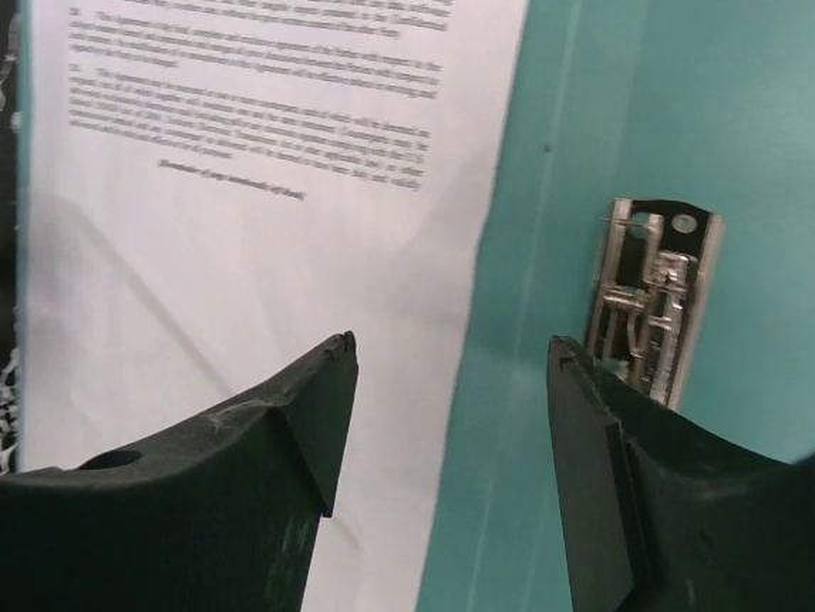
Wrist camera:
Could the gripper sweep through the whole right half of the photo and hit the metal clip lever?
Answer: yes
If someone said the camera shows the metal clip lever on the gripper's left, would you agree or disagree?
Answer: disagree
